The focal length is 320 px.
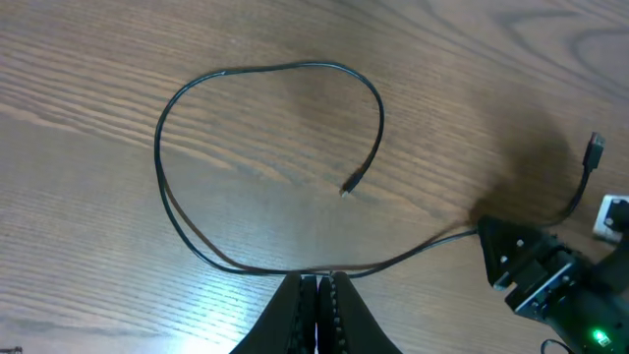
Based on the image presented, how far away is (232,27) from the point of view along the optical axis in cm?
34.4

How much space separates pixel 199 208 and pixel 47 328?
0.612 ft

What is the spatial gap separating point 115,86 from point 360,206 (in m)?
0.287

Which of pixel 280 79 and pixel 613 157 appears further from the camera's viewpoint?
pixel 613 157

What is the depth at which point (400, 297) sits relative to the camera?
1.166ft

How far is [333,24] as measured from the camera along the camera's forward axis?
35.7cm

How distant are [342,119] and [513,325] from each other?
31.2cm

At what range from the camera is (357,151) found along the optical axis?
1.164 ft

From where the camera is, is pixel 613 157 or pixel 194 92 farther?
pixel 613 157

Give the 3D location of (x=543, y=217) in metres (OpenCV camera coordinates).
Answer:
(0.271, 0.048, 0.378)

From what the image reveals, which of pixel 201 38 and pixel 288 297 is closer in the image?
pixel 288 297

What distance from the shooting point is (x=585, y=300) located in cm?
24.4

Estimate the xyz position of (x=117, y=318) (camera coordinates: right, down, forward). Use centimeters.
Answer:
(-20.3, 14.3, 32.1)

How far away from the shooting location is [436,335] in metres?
0.359

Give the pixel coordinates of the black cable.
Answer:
(285, 67)

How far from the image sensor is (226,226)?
336 millimetres

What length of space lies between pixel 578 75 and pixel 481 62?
5.10 inches

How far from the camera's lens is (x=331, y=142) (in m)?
0.352
